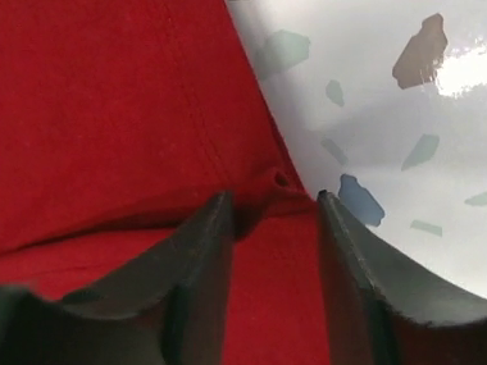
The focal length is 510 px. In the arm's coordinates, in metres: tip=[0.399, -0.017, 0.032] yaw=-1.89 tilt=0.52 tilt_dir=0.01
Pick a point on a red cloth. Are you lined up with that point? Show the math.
Red cloth: pixel (58, 87)
Spot straight below the gripper: (281, 185)
Gap right in the picture ≈ -0.076 m
Gap up in the picture ≈ 0.027 m
Picture right, in the arm's axes = (cos(yaw), sin(yaw)) = (cos(-1.89), sin(-1.89)) = (-0.314, -0.949)
Picture up, in the arm's axes = (-sin(yaw), cos(yaw)) = (0.949, -0.314)
Move = gap right × picture right + gap up × picture up = -0.076 × (-0.314, -0.949) + 0.027 × (0.949, -0.314) = (0.049, 0.064) m
Target = tip + move = (0.399, -0.017) + (0.049, 0.064) = (0.448, 0.047) m
Length of the move = √(0.049² + 0.064²) = 0.081 m
Lined up (within 0.02 m)? 0.081 ≥ 0.02, so no
